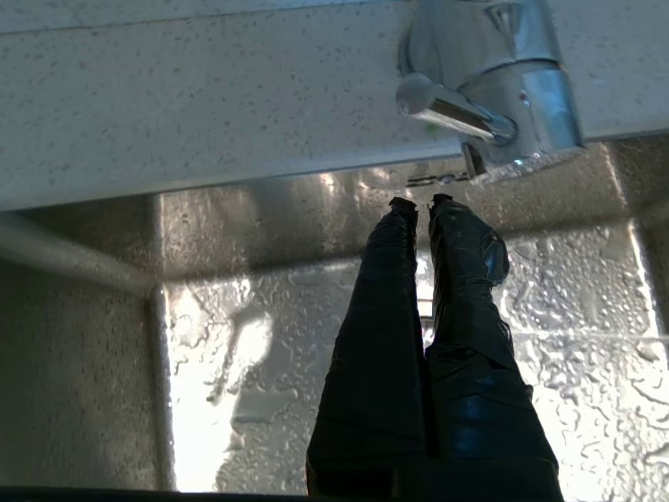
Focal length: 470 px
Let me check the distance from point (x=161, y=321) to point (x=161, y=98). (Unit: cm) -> 23.3
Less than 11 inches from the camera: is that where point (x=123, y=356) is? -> no
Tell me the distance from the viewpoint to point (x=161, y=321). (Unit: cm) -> 41.8
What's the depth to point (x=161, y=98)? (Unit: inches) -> 9.6
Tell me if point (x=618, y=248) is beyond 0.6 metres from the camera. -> no
